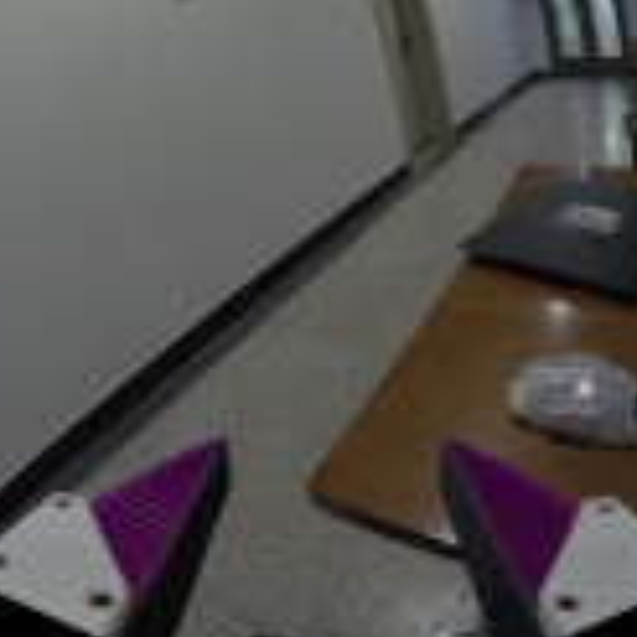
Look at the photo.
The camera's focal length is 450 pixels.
1. Estimate, in the real 3D scene, the distance from the spot at (323, 132) to the point located at (582, 396).
237 centimetres
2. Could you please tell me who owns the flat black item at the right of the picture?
I can't tell from the photo.
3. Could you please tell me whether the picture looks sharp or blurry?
Somewhat blurry.
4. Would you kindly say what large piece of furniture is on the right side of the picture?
It is a brown wooden table.
5. Which is closer to the camera if you compare the spot at (334, 251) and the spot at (551, 251)?
the spot at (551, 251)
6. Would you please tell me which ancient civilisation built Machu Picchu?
The Inca.
7. Which is farther away in this picture, the spot at (391, 313) or the point located at (64, 121)?
the spot at (391, 313)
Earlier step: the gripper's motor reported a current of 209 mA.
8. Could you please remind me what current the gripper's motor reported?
209 mA.
9. does the point located at (598, 230) sit closer to the lens than the point located at (582, 396) does
(yes/no)
no
